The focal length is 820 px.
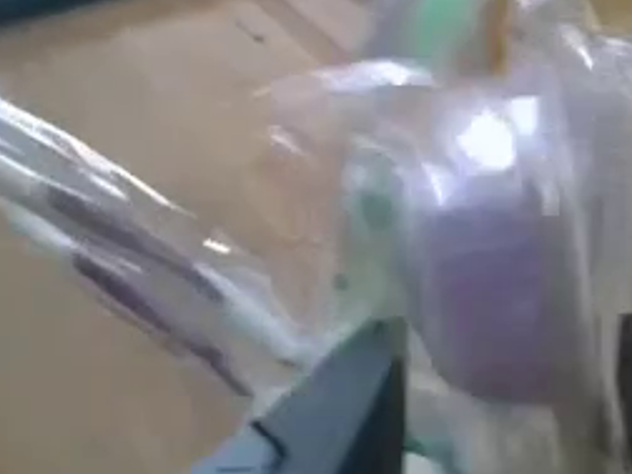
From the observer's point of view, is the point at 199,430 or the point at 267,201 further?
the point at 267,201

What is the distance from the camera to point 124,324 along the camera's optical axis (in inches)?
13.55

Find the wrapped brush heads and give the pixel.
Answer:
[495,244]

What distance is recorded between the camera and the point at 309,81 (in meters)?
0.47

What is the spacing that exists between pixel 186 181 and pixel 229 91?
0.268 feet

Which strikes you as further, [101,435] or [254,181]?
[254,181]

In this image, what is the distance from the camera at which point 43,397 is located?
1.057 feet

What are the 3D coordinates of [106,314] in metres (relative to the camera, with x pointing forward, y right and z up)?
(0.351, -0.083, -0.031)

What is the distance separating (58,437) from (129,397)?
0.087ft

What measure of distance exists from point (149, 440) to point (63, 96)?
253 mm

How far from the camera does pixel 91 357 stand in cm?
33.4

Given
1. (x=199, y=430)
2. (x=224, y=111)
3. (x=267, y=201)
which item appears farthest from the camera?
(x=224, y=111)

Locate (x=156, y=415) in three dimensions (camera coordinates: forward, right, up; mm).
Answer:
(309, -56, -64)

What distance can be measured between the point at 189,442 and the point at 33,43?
1.094 ft

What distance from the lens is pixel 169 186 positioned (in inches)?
16.17

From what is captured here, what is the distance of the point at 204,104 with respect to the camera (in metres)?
0.46

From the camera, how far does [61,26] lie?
0.55 metres

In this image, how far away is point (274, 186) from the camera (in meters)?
0.40
